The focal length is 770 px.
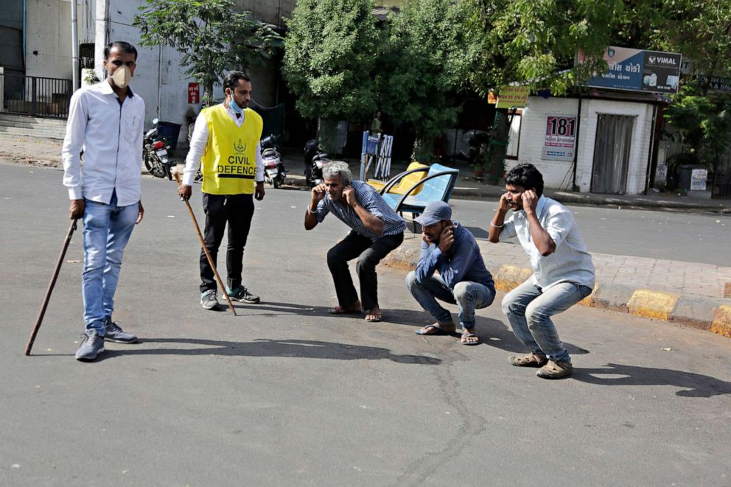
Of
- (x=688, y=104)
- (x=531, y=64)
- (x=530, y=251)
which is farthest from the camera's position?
(x=688, y=104)

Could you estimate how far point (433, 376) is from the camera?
5.16 meters

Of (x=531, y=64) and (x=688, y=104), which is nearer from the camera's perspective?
(x=531, y=64)

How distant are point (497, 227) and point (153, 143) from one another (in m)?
14.2

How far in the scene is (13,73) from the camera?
26141mm

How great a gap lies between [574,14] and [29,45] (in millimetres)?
17927

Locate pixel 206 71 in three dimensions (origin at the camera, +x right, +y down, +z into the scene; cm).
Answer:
(-420, -456, 2045)

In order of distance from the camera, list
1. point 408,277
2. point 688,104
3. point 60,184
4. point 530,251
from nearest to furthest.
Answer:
1. point 530,251
2. point 408,277
3. point 60,184
4. point 688,104

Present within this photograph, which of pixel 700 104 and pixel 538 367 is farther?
pixel 700 104

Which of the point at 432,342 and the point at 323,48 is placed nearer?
the point at 432,342

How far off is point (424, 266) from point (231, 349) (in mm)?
1719

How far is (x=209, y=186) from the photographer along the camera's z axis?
655 centimetres

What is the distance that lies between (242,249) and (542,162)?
18269 mm

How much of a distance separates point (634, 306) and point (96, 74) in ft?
62.5

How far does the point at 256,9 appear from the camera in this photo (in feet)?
87.6

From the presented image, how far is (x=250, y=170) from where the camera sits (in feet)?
22.0

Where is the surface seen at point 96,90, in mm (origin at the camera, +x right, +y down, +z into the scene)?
(-1755, -997, 5055)

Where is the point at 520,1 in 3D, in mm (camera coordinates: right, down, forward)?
(3980, -6220, 19844)

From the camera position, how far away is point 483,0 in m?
21.8

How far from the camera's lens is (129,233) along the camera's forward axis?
5383 mm

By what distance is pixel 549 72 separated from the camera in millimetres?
20375

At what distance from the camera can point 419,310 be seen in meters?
7.17

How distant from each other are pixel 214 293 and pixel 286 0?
23.5 m
